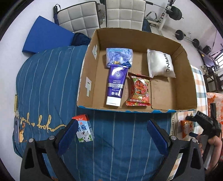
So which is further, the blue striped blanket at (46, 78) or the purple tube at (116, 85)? The more distant is the blue striped blanket.
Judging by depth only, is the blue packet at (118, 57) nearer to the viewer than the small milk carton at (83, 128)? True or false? False
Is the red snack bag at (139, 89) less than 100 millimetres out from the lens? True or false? False
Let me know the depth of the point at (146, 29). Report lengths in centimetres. 110.9 centimetres, roughly.
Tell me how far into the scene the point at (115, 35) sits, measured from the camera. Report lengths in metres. Around 0.276 metres.
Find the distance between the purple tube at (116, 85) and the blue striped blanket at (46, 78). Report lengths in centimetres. roughly 36.7 centimetres
